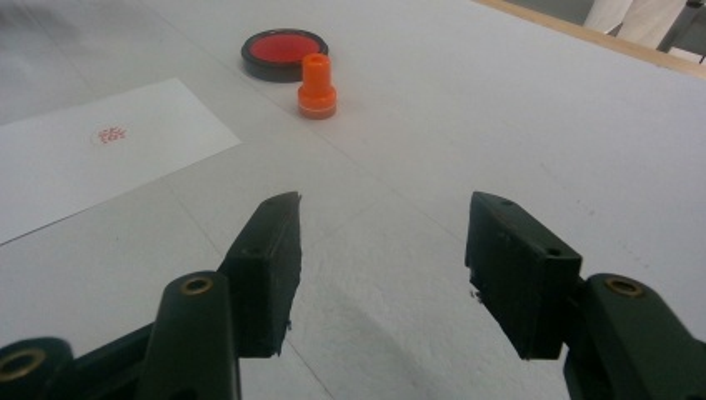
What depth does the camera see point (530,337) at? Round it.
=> around 7 cm
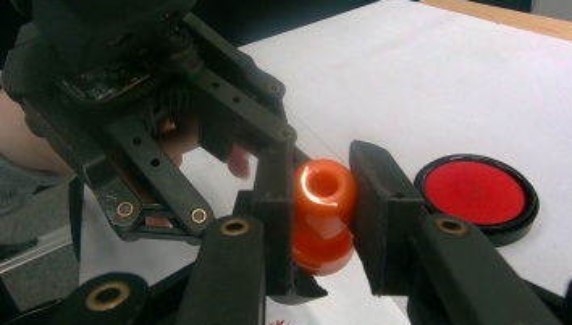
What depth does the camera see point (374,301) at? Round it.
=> around 18 cm
